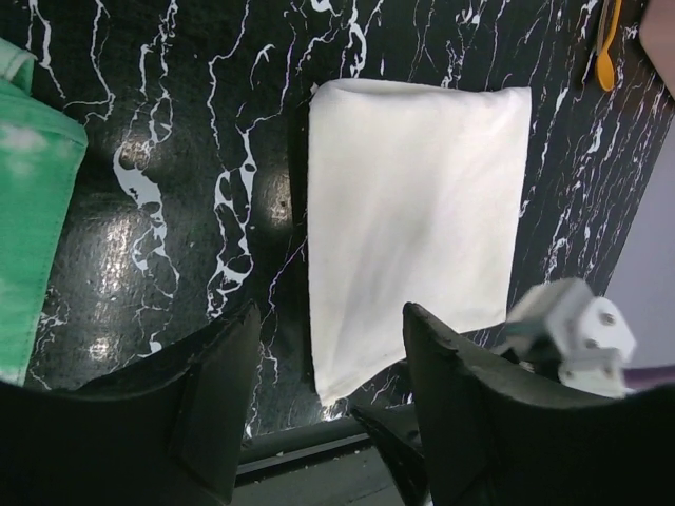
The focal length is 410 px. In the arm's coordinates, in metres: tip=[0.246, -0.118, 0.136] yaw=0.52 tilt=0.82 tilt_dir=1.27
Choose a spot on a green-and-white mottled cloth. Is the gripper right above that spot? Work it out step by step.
Green-and-white mottled cloth: pixel (43, 144)
Going straight down, the gripper lands at: (203, 230)
Error right in the image ≈ -0.070 m
Error up in the image ≈ 0.054 m
Image right, in the arm's axes = (cos(yaw), sin(yaw)) = (cos(0.52), sin(0.52)) = (0.868, 0.497)
Image up, in the arm's axes = (-sin(yaw), cos(yaw)) = (-0.497, 0.868)
Move = error right × image right + error up × image up = -0.070 × (0.868, 0.497) + 0.054 × (-0.497, 0.868) = (-0.088, 0.012) m
New position = tip + move = (0.246, -0.118) + (-0.088, 0.012) = (0.158, -0.106) m
Length of the move = √((-0.088)² + 0.012²) = 0.089 m
Lined up (within 0.02 m)? 0.089 ≥ 0.02, so no
